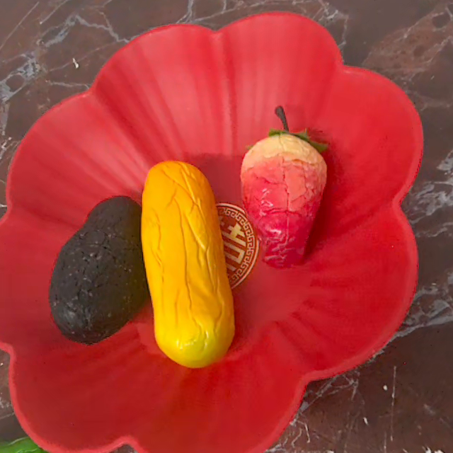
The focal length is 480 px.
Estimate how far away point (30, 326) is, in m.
0.272
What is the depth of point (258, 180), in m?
0.256
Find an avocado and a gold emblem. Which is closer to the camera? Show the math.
Avocado: at (98, 272), depth ≈ 25.3 cm
Gold emblem: at (239, 243), depth ≈ 29.6 cm
Compare the depths: 25.3 < 29.6
Closer to the camera: avocado
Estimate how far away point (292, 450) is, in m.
0.250
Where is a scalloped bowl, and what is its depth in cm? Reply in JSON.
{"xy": [197, 73], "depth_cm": 30.7}
